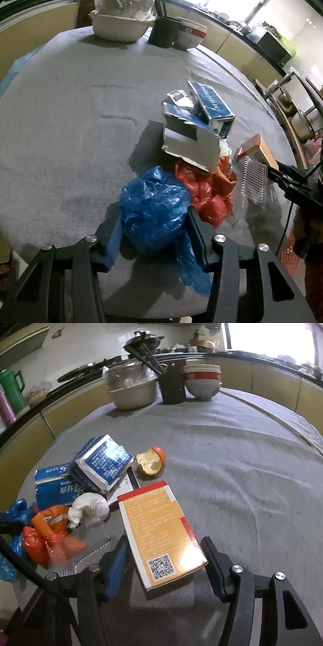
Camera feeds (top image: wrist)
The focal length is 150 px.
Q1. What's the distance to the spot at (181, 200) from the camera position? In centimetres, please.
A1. 10.8 cm

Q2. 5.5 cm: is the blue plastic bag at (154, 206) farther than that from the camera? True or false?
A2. true

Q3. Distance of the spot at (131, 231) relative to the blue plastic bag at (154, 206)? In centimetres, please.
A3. 2.6 cm

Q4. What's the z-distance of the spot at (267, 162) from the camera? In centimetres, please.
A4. 21.1 cm

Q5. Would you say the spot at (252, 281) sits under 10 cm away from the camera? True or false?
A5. true

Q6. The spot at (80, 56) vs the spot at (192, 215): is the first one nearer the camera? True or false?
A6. false

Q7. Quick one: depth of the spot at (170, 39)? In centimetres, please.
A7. 35.8 cm

